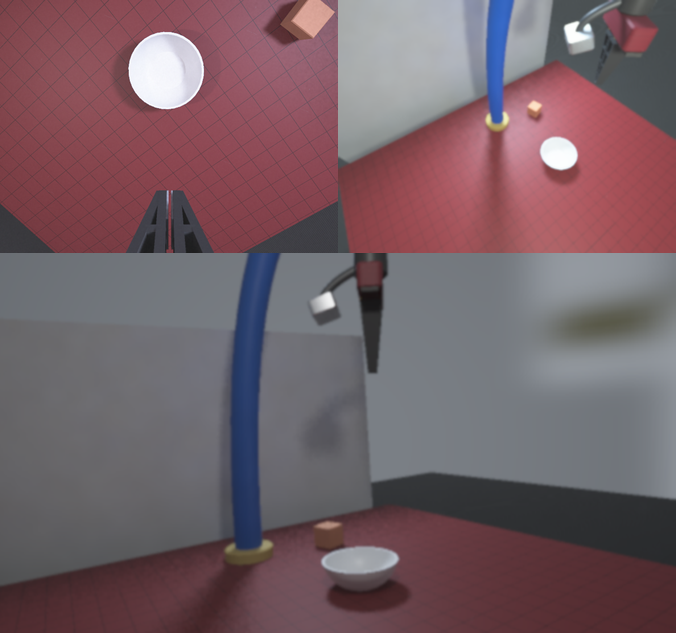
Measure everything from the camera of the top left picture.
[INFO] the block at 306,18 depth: 32.2 centimetres
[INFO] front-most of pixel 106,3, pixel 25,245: pixel 106,3
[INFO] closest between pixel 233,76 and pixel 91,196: pixel 233,76
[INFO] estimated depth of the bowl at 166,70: 39.0 centimetres
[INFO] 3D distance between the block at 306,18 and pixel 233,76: 12.5 centimetres
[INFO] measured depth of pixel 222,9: 36.1 centimetres
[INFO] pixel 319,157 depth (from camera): 42.4 centimetres
